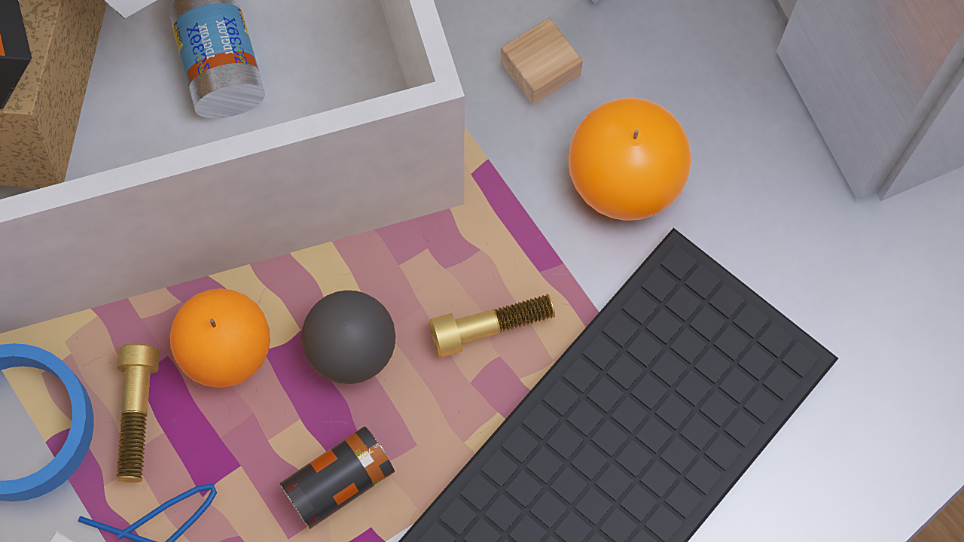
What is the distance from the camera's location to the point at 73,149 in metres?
1.104

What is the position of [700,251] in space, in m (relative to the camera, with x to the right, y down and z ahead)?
(0.136, -0.012, 1.076)

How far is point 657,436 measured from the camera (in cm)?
103.6

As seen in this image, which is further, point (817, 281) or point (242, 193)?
point (817, 281)

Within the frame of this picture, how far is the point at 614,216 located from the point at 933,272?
0.680ft

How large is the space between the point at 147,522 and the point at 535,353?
0.256 metres

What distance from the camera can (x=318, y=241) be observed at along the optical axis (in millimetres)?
1083

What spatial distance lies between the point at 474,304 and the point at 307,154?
0.590 ft

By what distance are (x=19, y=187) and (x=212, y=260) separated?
0.141 meters

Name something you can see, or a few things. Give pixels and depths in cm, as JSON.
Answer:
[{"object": "battery", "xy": [337, 477], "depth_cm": 101.1}, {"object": "block", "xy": [541, 61], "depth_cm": 110.5}]

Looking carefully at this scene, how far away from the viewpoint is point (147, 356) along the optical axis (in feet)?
3.420

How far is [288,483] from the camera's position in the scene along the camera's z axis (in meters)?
1.012

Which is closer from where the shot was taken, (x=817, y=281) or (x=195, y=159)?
(x=195, y=159)

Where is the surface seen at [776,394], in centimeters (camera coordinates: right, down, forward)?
(17.8, 7.5, 104.6)

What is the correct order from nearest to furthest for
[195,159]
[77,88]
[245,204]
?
[195,159] → [245,204] → [77,88]

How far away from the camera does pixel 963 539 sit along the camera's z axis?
1.781 metres

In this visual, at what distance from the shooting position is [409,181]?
103.3cm

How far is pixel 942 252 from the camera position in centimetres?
109.3
